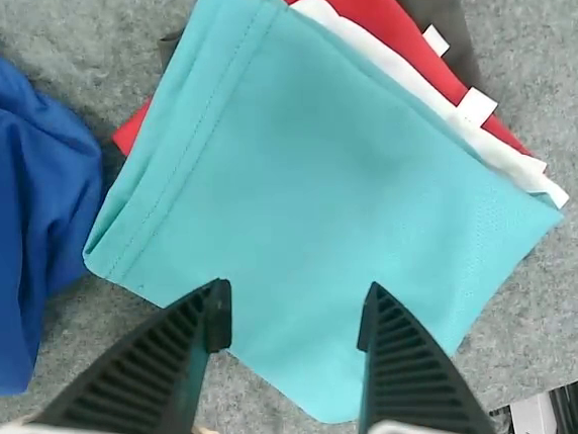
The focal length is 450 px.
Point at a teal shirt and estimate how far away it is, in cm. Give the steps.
Pixel: (334, 200)
Edges: (150, 112), (471, 323)
Apparent size = √((471 − 150)² + (323 − 112)²) = 384 px
Physical size ≈ 15.6 cm
Depth = focal length × physical size ÷ apparent size = 450 × 15.6 ÷ 384 = 18.3 cm
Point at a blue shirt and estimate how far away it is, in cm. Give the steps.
Pixel: (2, 208)
Edges: (18, 71), (18, 394)
Apparent size = 394 − 71 = 323 px
Physical size ≈ 15.1 cm
Depth = focal length × physical size ÷ apparent size = 450 × 15.1 ÷ 323 = 21.0 cm
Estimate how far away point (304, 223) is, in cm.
19.3
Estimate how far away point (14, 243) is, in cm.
20.0
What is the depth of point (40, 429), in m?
0.075
